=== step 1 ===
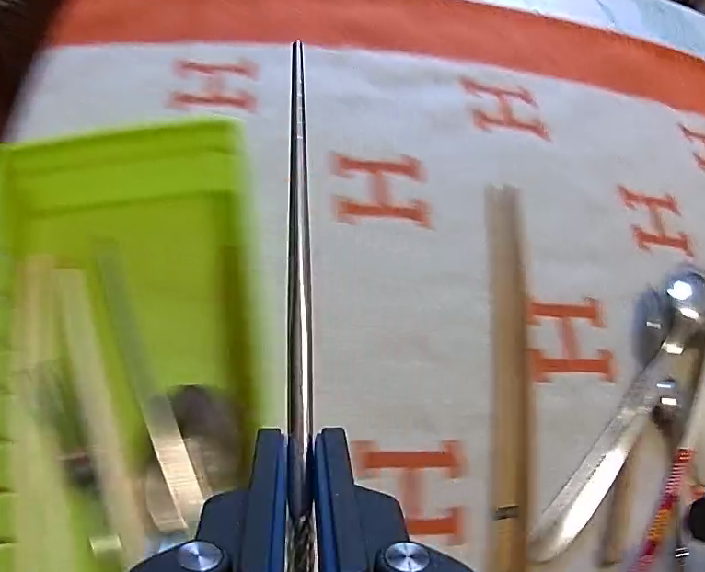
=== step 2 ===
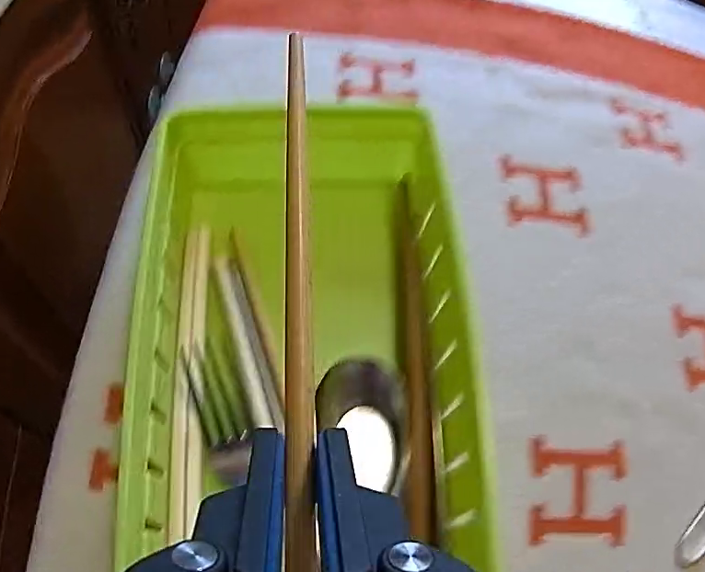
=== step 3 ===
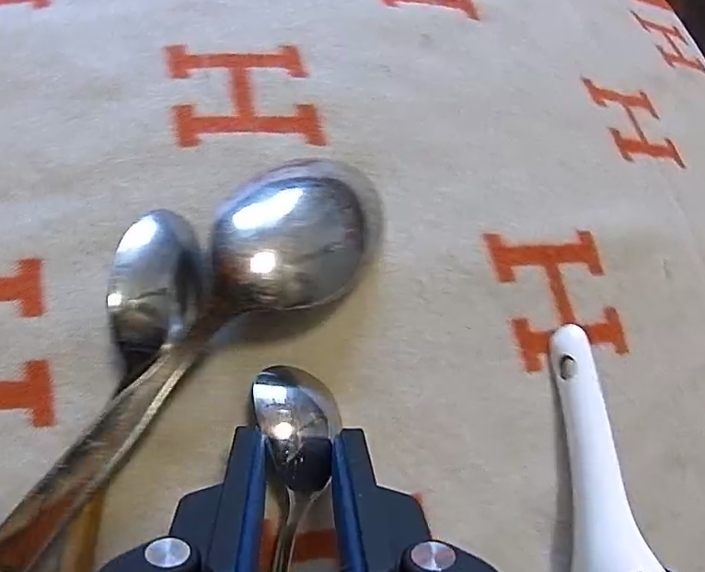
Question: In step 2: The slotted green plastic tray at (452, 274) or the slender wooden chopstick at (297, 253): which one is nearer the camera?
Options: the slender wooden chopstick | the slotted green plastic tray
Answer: the slender wooden chopstick

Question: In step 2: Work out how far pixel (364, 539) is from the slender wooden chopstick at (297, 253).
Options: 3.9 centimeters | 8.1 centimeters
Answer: 8.1 centimeters

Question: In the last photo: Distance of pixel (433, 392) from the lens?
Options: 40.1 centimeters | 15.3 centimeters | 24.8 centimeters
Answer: 15.3 centimeters

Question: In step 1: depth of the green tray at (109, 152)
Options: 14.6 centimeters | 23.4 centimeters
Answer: 23.4 centimeters

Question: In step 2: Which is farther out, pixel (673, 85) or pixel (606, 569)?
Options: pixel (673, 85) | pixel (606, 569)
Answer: pixel (673, 85)

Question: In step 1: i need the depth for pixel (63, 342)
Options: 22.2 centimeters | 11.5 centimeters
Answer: 22.2 centimeters

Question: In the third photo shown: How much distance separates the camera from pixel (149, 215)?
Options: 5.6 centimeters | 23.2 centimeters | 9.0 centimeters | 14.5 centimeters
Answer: 14.5 centimeters

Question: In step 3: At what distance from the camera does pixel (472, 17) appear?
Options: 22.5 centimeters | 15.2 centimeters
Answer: 22.5 centimeters

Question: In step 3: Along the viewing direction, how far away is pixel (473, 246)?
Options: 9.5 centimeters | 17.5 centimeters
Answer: 17.5 centimeters

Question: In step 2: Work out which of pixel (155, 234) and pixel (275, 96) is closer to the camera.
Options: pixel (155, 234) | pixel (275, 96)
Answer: pixel (155, 234)

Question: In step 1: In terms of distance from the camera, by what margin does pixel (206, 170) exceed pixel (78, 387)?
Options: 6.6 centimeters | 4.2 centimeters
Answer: 4.2 centimeters

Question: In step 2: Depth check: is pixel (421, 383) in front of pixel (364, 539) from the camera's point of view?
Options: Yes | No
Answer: No

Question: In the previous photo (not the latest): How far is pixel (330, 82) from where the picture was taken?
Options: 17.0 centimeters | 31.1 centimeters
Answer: 31.1 centimeters

